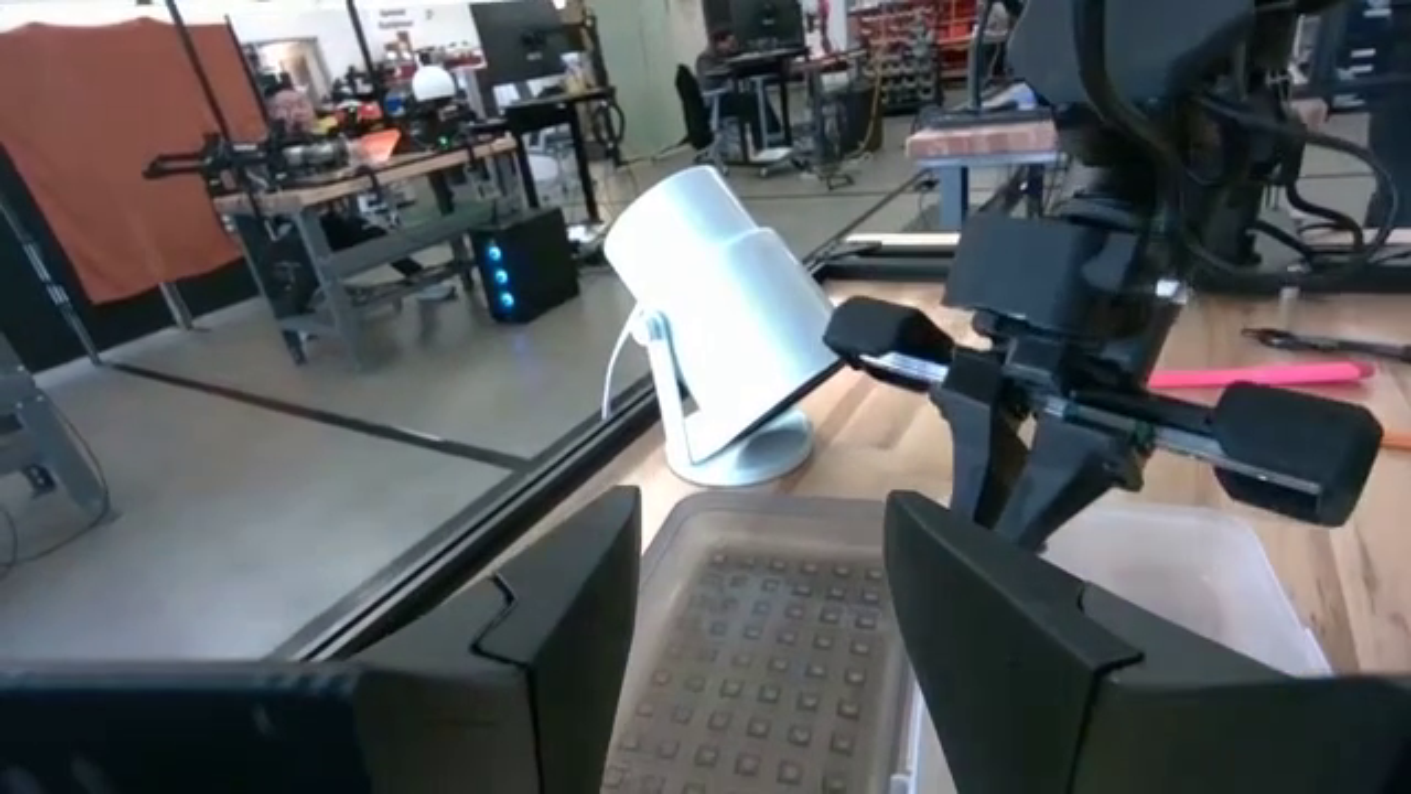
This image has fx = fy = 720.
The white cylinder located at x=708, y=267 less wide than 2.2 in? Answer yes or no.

No

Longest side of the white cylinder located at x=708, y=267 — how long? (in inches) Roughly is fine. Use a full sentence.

Tip to tip, the white cylinder located at x=708, y=267 measures about 6 in.

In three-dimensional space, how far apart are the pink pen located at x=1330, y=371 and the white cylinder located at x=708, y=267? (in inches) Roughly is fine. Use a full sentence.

Measured point to point, the pink pen located at x=1330, y=371 and the white cylinder located at x=708, y=267 are 16 in apart.

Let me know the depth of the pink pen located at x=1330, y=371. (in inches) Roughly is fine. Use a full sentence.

The camera's distance to the pink pen located at x=1330, y=371 comes out to 18 in.

